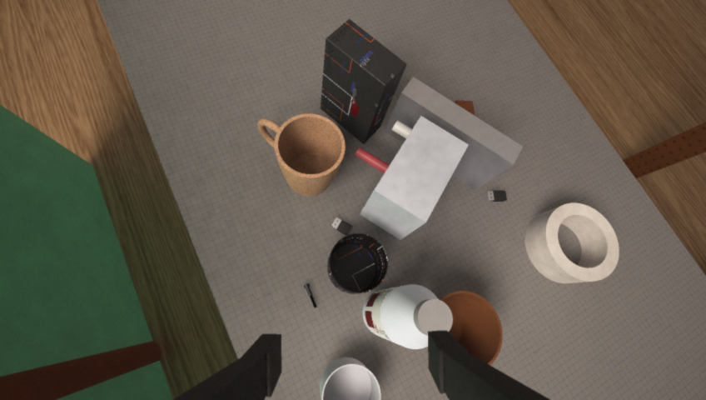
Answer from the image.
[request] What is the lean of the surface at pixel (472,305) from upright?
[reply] around 10°
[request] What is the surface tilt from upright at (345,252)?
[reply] around 90°
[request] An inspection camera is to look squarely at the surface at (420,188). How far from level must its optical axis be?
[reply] around 90°
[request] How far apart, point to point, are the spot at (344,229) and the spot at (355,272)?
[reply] around 2.4 inches
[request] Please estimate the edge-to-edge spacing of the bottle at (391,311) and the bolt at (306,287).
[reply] around 2.4 inches
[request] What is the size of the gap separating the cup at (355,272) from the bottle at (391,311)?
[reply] around 0.3 inches
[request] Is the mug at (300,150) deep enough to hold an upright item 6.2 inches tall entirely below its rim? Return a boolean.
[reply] false
